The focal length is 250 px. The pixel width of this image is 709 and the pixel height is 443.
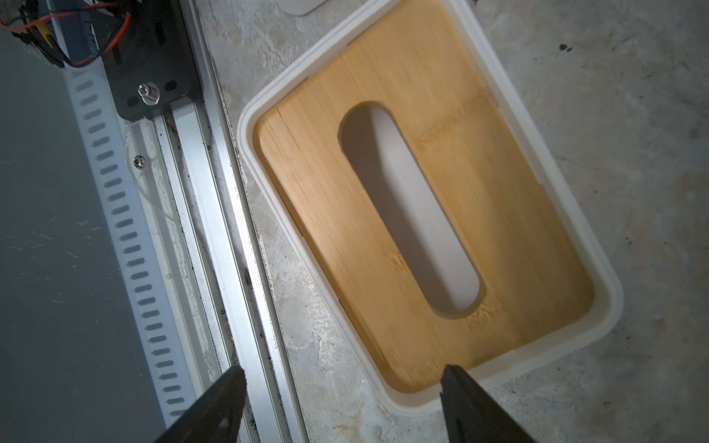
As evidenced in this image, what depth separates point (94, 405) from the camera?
242 millimetres

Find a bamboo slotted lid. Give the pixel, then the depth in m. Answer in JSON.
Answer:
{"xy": [510, 229], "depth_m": 0.146}

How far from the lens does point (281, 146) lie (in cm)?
15.3

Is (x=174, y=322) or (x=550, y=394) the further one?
(x=174, y=322)

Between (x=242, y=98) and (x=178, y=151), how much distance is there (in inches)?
2.79

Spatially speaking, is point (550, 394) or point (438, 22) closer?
point (438, 22)

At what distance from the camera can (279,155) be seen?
153mm

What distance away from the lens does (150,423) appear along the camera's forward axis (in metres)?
0.234

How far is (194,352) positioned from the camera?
22.0 cm

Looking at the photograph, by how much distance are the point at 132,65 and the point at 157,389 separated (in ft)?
0.853

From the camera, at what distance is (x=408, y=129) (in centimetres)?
14.4

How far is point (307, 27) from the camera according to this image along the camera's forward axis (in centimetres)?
18.2

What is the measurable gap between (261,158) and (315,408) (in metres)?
0.190

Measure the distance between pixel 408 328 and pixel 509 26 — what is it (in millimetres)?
194

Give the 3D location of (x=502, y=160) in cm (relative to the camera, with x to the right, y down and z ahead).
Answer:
(9.1, -4.0, 14.1)

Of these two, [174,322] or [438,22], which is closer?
[438,22]

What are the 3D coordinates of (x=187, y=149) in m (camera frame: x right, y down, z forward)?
(-0.128, -0.066, 0.205)

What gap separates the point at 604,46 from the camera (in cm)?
15.5
